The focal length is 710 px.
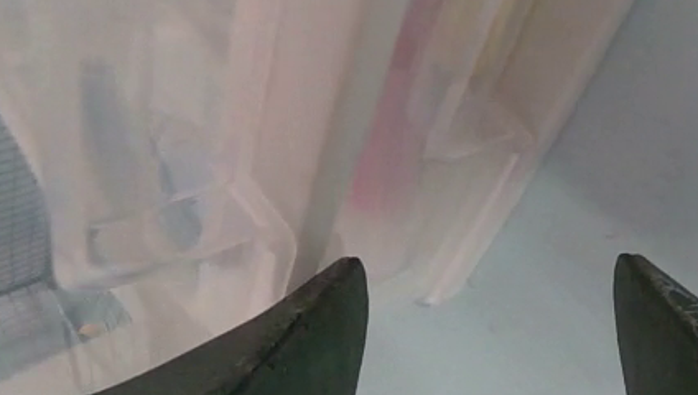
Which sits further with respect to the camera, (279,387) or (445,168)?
(445,168)

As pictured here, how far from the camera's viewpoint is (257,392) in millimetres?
87

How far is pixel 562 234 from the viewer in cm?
17.2

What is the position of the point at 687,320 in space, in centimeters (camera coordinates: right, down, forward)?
(4.8, 1.8, 9.4)

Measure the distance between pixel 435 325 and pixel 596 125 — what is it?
10.0 centimetres

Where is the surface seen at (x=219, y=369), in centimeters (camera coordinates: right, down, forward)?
(-1.5, 2.1, 9.0)

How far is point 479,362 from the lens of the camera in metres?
0.22

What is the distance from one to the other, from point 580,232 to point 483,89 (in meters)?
0.04

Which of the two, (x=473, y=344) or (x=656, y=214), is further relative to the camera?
(x=473, y=344)

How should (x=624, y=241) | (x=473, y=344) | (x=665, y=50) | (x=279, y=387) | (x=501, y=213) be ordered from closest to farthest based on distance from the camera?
1. (x=279, y=387)
2. (x=665, y=50)
3. (x=624, y=241)
4. (x=501, y=213)
5. (x=473, y=344)

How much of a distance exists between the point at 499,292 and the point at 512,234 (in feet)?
0.07

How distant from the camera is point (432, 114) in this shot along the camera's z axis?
0.17 m

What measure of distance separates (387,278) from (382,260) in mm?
11

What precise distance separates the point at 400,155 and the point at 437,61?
0.080 feet

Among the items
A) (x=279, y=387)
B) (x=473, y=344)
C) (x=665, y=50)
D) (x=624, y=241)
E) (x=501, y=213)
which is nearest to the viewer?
(x=279, y=387)

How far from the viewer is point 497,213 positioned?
185 millimetres

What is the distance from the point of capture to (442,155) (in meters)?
0.17

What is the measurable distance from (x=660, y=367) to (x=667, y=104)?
6.3 centimetres

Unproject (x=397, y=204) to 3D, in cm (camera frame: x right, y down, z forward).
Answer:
(1.3, 0.2, 18.0)

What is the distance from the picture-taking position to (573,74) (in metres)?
0.15

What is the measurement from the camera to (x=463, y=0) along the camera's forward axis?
0.15 meters

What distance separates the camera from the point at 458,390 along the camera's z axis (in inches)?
9.12
